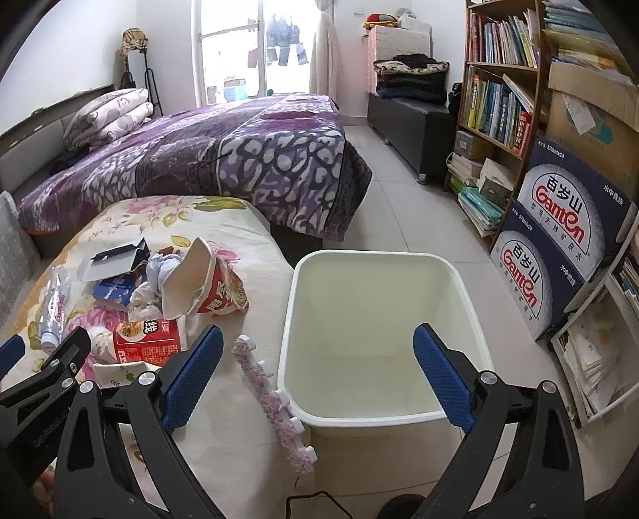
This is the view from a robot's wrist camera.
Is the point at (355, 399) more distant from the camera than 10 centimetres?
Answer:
Yes.
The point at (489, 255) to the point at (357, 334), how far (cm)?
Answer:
The point at (489, 255) and the point at (357, 334) are 64.8 centimetres apart.
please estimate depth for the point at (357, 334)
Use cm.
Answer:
The range from the camera to the point at (357, 334) is 41.5 centimetres.
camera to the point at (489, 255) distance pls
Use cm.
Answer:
Seen from the camera, the point at (489, 255) lies at a depth of 73.5 centimetres.
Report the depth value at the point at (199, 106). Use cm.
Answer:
The estimated depth of the point at (199, 106) from the camera is 204.1 centimetres.
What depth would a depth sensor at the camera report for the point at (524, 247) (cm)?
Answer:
The range from the camera to the point at (524, 247) is 53.3 centimetres.
